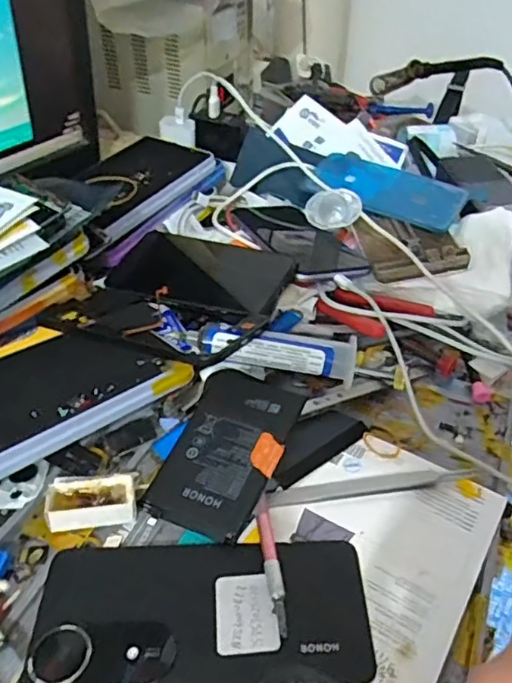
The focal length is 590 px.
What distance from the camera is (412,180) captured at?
561mm

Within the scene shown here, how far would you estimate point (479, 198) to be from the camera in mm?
533

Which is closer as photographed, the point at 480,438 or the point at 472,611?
the point at 472,611

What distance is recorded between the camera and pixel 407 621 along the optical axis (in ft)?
0.95

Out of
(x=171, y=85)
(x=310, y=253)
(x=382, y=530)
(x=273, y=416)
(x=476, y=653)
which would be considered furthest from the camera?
(x=171, y=85)

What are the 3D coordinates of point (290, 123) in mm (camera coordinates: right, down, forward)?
(38, -235, 637)

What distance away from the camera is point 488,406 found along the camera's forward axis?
410 millimetres

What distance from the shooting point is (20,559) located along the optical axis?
325 millimetres

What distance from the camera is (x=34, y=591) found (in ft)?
1.01

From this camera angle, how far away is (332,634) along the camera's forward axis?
0.28 m

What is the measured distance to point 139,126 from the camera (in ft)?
2.44

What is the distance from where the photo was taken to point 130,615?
0.29 meters

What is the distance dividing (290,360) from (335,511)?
0.11 metres

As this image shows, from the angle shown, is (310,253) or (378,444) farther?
(310,253)

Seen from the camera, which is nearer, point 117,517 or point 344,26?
point 117,517

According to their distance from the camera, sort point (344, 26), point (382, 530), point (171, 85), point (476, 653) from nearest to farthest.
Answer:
point (476, 653)
point (382, 530)
point (171, 85)
point (344, 26)

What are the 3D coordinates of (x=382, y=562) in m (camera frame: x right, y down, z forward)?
(0.069, 0.120, 0.313)

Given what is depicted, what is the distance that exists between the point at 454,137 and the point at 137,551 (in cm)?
58.0

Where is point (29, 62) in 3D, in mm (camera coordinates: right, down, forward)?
(-198, -245, 526)

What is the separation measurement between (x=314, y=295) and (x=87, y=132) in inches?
11.13

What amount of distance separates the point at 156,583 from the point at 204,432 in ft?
0.31

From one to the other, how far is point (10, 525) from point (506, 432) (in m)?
0.32

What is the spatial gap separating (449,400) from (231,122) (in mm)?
363
